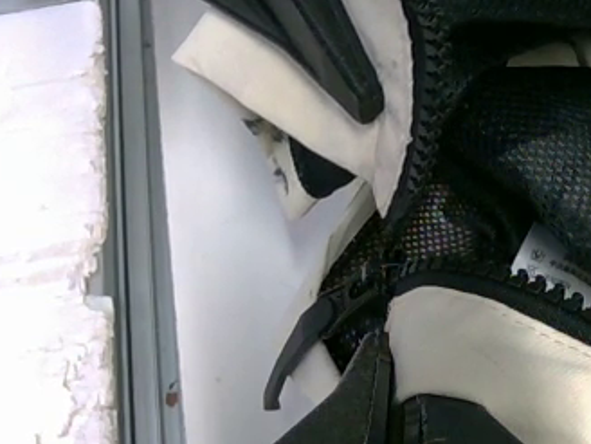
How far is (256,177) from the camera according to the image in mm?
309

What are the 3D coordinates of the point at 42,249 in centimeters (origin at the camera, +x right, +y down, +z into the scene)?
(-10.7, 1.2, 31.5)

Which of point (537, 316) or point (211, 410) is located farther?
point (211, 410)

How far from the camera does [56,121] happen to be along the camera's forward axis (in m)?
0.337

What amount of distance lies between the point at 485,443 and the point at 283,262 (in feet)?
0.701

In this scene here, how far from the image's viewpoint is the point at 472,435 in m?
0.085

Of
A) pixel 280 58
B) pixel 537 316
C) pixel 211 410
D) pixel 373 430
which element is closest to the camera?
pixel 373 430

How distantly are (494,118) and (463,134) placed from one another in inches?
0.43

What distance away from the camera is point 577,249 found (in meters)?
0.204

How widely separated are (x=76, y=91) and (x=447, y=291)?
255 millimetres

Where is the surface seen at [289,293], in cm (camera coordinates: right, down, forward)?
(-0.3, 2.9, 28.9)

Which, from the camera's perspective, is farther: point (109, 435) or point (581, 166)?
point (109, 435)

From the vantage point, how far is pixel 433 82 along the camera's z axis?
0.414 feet

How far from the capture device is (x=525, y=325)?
0.400 ft

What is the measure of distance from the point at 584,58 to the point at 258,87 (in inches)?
4.79

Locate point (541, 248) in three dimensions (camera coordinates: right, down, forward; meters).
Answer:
(0.079, 0.008, 0.216)

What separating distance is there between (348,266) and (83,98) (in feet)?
0.666

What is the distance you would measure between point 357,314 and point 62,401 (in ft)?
0.538

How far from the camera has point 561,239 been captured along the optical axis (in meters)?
0.210

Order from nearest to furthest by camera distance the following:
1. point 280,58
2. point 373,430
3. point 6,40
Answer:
1. point 373,430
2. point 280,58
3. point 6,40

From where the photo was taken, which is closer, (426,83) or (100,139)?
(426,83)

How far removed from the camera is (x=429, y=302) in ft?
0.436

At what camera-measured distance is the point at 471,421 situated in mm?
90
